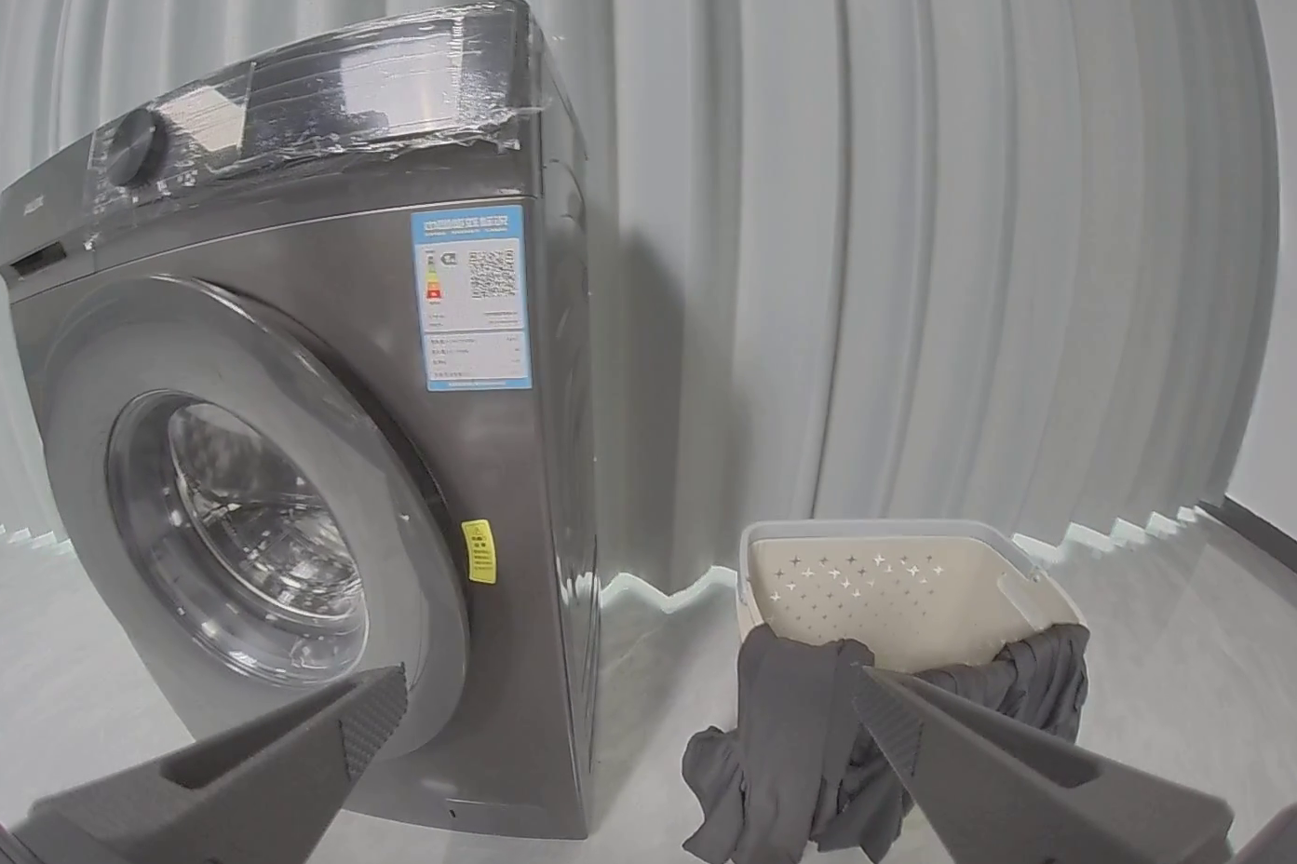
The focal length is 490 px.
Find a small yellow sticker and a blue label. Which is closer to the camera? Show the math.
Small yellow sticker: at (477, 550), depth ≈ 33.9 cm
Blue label: at (471, 294), depth ≈ 27.6 cm
Comparison: 27.6 < 33.9
Answer: blue label
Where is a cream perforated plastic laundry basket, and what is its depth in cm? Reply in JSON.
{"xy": [888, 585], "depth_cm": 62.4}
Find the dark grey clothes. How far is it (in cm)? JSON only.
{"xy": [796, 770], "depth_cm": 38.3}
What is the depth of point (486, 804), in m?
0.472
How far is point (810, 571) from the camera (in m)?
0.626
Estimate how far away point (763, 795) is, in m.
0.405
